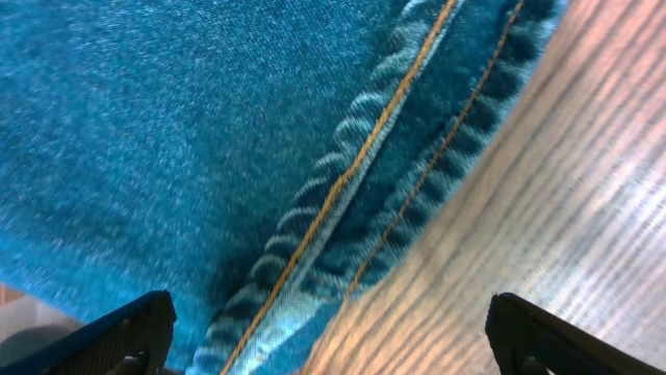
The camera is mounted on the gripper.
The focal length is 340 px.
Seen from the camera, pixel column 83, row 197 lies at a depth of 0.12 meters.
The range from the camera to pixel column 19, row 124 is 0.12 meters.
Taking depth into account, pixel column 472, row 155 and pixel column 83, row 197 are 0.14 meters apart.
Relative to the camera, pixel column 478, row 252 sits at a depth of 0.15 meters.
